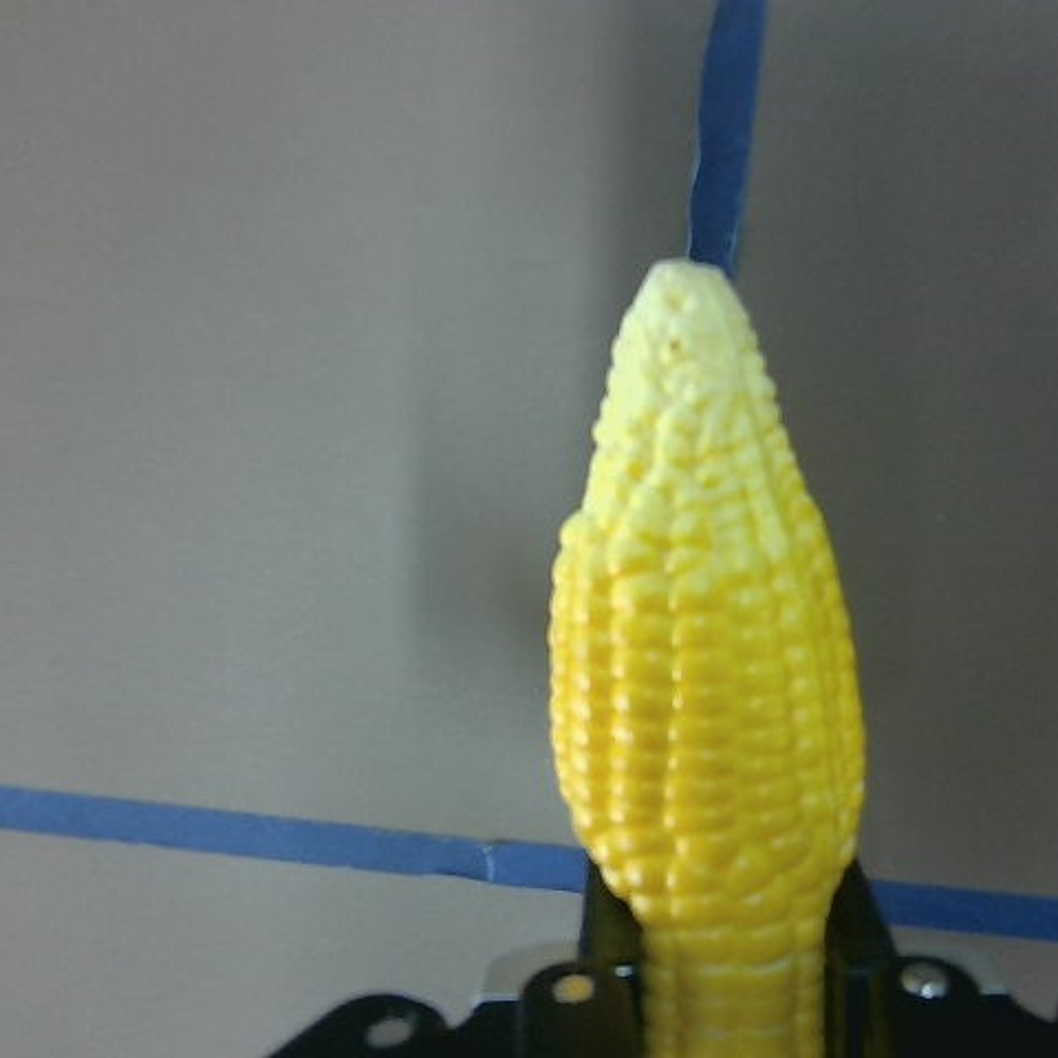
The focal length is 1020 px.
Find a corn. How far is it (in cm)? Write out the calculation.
Location: (704, 673)
Edge pixels: (552, 663), (852, 656)
Apparent size = √((852 − 552)² + (663 − 656)²) = 300 px
Real size ≈ 3.9 cm
Distance from the camera = focal length × real size / apparent size = 1020 × 3.9 / 300 = 13.3 cm
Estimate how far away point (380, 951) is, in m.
0.225
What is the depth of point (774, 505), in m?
0.130
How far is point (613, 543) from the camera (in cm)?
12.9
